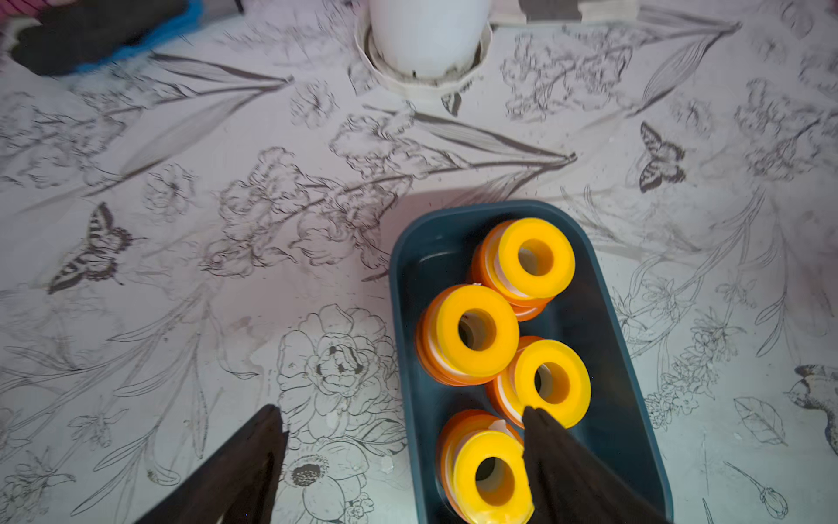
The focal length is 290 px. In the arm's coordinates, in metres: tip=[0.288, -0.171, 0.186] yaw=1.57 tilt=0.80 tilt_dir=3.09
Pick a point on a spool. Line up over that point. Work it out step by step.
Spool: at (484, 348)
Spot straight below the gripper: (394, 386)
Gap right in the picture ≈ 0.064 m
Gap up in the picture ≈ 0.028 m
Picture right, in the arm's axes = (cos(yaw), sin(yaw)) = (cos(1.57), sin(1.57)) = (0.001, 1.000)
Picture up, in the arm's axes = (-sin(yaw), cos(yaw)) = (-1.000, 0.001)
Move = gap right × picture right + gap up × picture up = 0.064 × (0.001, 1.000) + 0.028 × (-1.000, 0.001) = (-0.028, 0.064) m
Goal = tip + move = (0.288, -0.171) + (-0.028, 0.064) = (0.260, -0.107) m
Length of the move = √((-0.028)² + 0.064²) = 0.070 m
Lined up before the move (within 0.02 m)? 0.070 ≥ 0.02, so no
